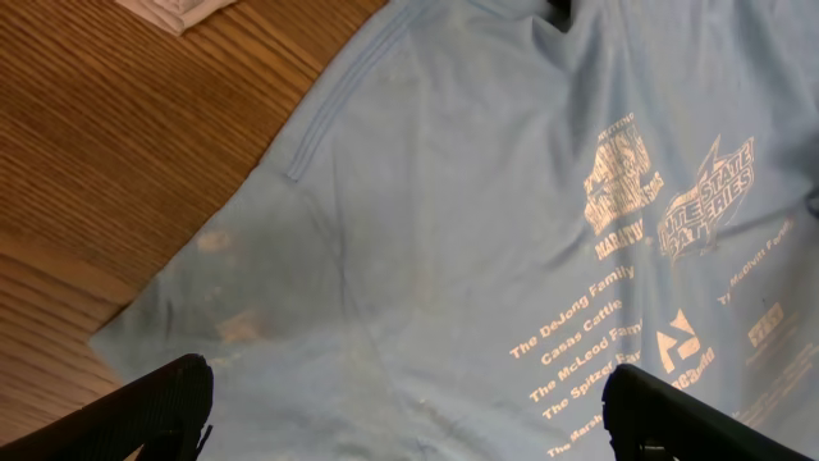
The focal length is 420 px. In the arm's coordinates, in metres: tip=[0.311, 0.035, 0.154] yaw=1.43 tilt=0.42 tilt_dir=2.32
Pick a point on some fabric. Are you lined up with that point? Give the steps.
Fabric: at (516, 219)
Going straight down, the gripper lands at: (335, 251)
Offset right in the picture ≈ 0.121 m
Offset up in the picture ≈ 0.018 m
Picture right, in the arm's axes = (cos(yaw), sin(yaw)) = (cos(1.43), sin(1.43)) = (0.140, 0.990)
Picture up, in the arm's axes = (-sin(yaw), cos(yaw)) = (-0.990, 0.140)
Move = offset right * picture right + offset up * picture up = 0.121 * (0.140, 0.990) + 0.018 * (-0.990, 0.140) = (-0.001, 0.122) m
New position = tip + move = (0.311, 0.035) + (-0.001, 0.122) = (0.310, 0.157) m
Length of the move = sqrt((-0.001)^2 + 0.122^2) = 0.122 m
Lined up (within 0.02 m)? 0.122 >= 0.02, so no
